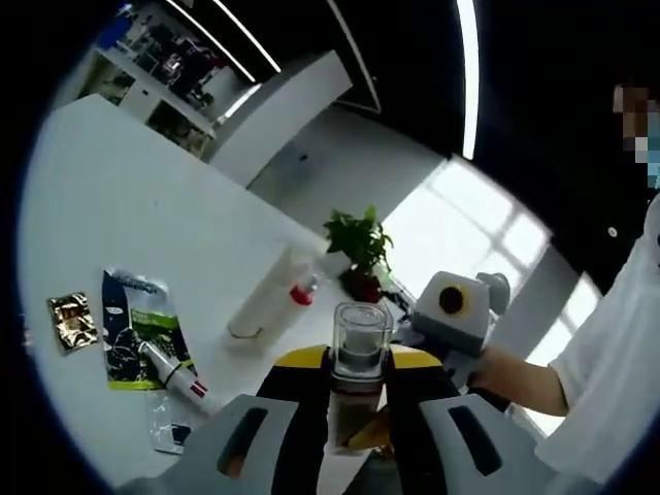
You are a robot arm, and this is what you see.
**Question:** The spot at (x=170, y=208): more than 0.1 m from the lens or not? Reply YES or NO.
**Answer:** YES

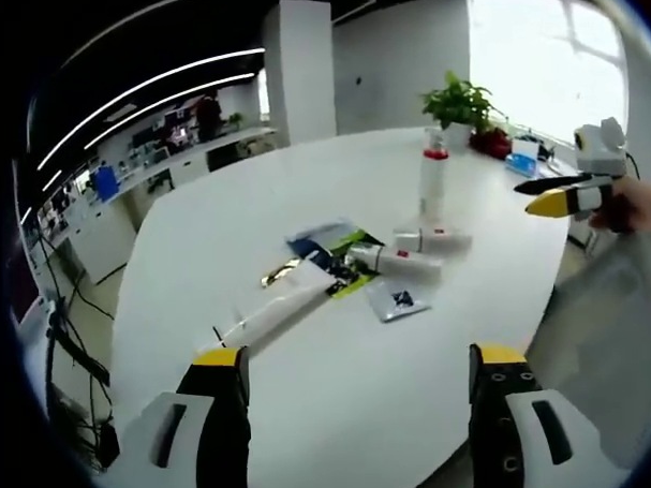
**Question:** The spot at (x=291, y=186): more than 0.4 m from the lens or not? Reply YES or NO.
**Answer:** YES

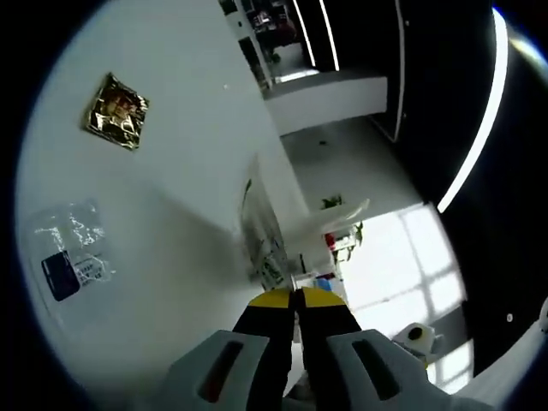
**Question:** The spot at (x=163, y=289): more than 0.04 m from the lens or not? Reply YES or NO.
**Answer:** YES

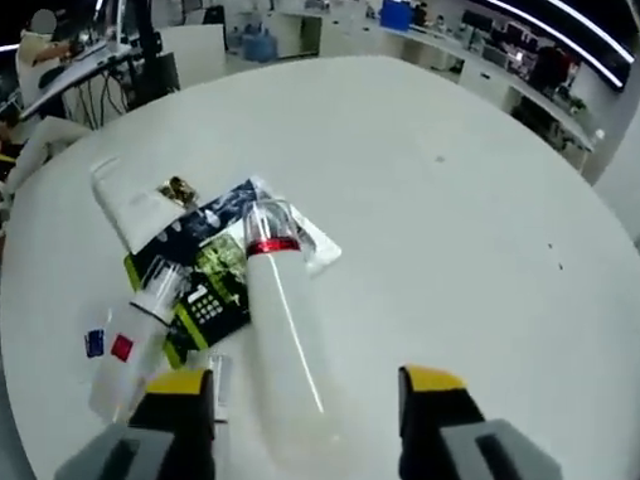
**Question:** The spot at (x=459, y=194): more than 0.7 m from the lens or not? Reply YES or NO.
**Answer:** NO

